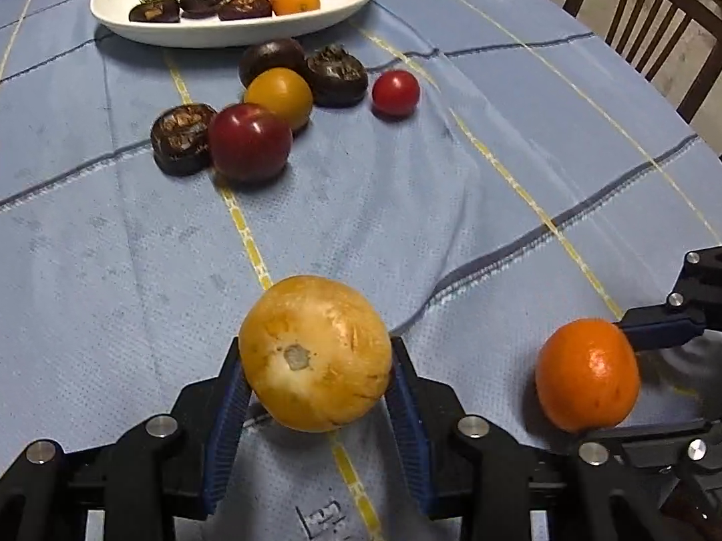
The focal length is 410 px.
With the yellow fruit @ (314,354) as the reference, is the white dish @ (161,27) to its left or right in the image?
left
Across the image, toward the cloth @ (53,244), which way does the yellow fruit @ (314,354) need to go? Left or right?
left
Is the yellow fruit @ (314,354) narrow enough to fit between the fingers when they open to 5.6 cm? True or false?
true
